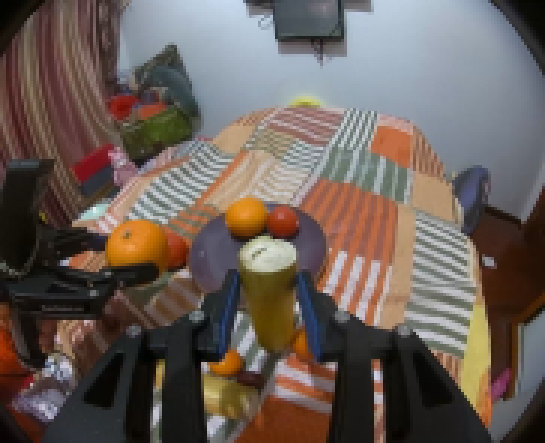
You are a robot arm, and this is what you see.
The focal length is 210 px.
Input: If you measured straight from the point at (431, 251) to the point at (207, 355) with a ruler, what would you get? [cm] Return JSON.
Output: {"estimate_cm": 33.9}
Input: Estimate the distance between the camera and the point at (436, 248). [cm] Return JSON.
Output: {"estimate_cm": 25.7}
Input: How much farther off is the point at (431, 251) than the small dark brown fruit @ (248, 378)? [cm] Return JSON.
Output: {"estimate_cm": 9.4}
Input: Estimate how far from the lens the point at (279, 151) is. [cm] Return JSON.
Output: {"estimate_cm": 47.7}
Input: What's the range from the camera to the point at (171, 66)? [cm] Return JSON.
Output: {"estimate_cm": 114.8}
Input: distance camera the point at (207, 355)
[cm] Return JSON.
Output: {"estimate_cm": 6.4}
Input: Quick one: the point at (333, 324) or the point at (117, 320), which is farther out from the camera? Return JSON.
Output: {"estimate": "point at (117, 320)"}
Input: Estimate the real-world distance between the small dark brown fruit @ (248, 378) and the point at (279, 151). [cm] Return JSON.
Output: {"estimate_cm": 45.3}
